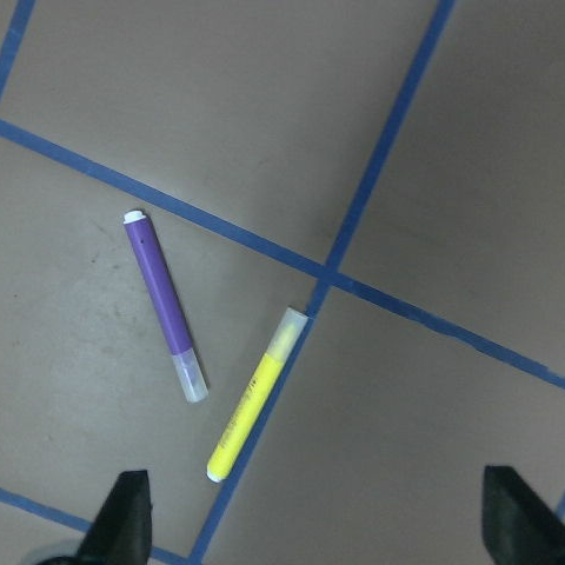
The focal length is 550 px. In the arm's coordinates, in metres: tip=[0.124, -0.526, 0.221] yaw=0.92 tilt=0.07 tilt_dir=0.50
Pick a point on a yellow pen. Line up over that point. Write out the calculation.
Yellow pen: pixel (268, 370)
Where the gripper would land: (271, 323)
Error right in the image ≈ -0.003 m
Error up in the image ≈ -0.030 m
Image right, in the arm's axes = (cos(yaw), sin(yaw)) = (cos(0.92), sin(0.92)) = (0.606, 0.796)
Image up, in the arm's axes = (-sin(yaw), cos(yaw)) = (-0.796, 0.606)
Move = error right × image right + error up × image up = -0.003 × (0.606, 0.796) + (-0.030) × (-0.796, 0.606) = (0.022, -0.021) m
Target = tip + move = (0.124, -0.526) + (0.022, -0.021) = (0.146, -0.547) m
Distance to move = √(0.022² + (-0.021)²) = 0.030 m
Lined up before the move (within 0.02 m)? 0.030 ≥ 0.02, so no
